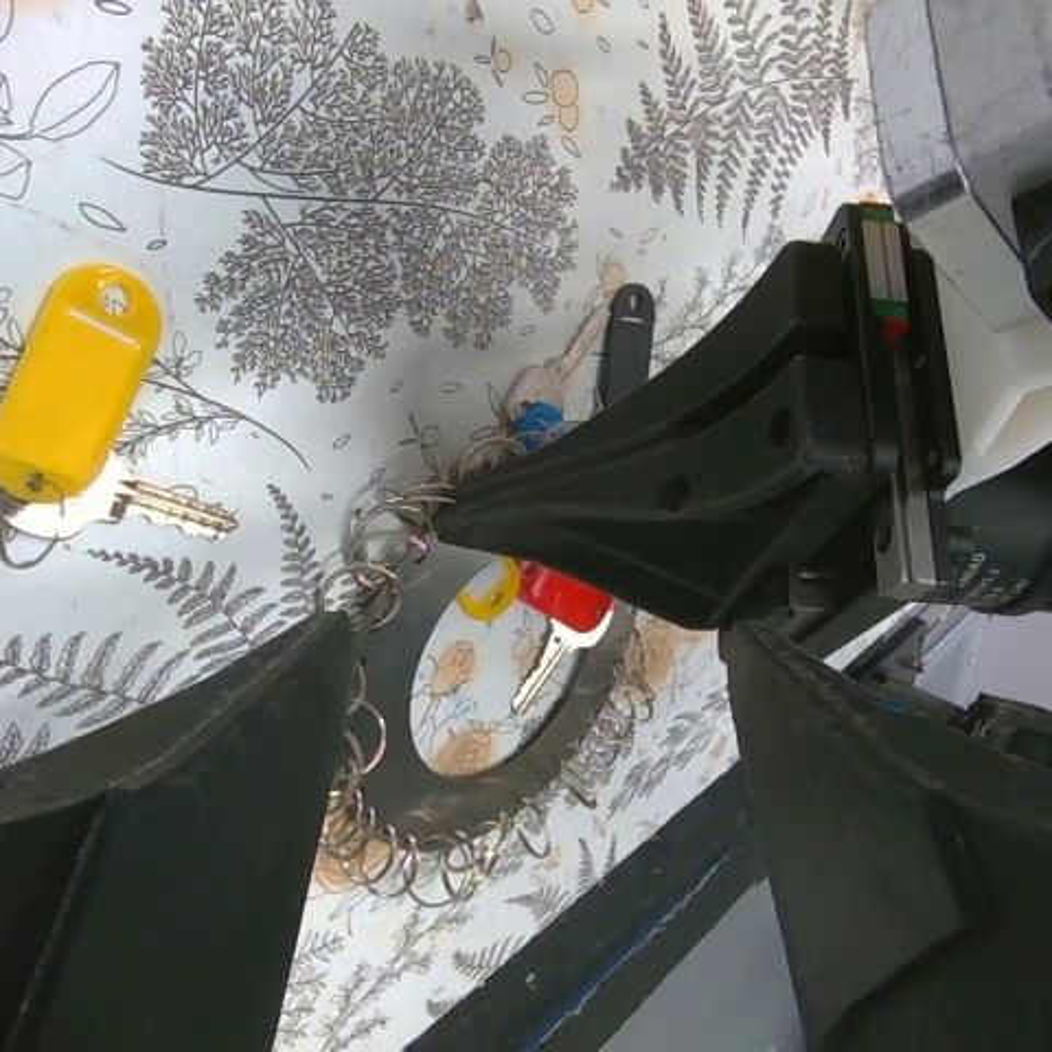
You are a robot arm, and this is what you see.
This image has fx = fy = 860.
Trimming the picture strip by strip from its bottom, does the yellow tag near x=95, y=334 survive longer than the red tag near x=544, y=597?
yes
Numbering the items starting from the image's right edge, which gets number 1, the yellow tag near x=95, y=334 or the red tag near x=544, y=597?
the red tag
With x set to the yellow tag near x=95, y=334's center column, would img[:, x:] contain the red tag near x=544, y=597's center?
yes
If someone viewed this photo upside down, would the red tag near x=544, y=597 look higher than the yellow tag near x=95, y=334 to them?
yes
